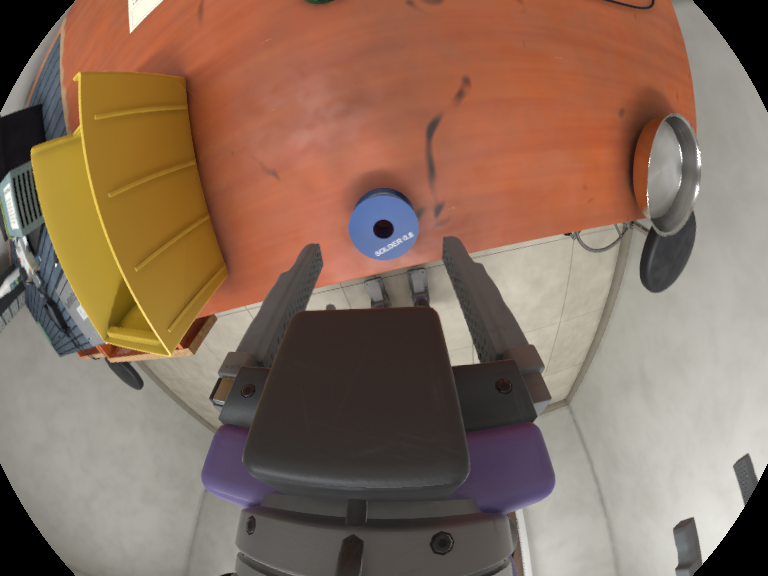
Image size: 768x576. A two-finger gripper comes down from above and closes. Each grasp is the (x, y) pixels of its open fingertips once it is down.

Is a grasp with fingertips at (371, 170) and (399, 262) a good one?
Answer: Yes

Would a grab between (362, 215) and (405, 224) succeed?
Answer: No

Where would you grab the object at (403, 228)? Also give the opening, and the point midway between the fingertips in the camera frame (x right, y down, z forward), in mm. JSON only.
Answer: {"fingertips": [[339, 219], [428, 223]], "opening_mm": 78, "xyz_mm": [0, -58, 215]}

